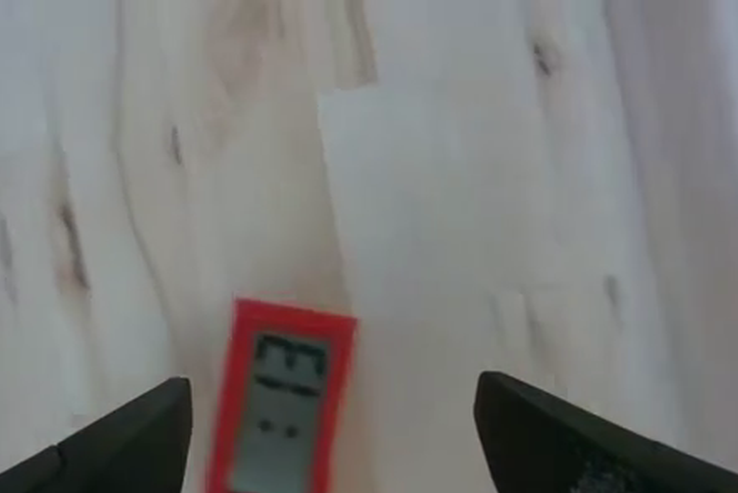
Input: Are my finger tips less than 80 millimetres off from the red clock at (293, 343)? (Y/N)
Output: Y.
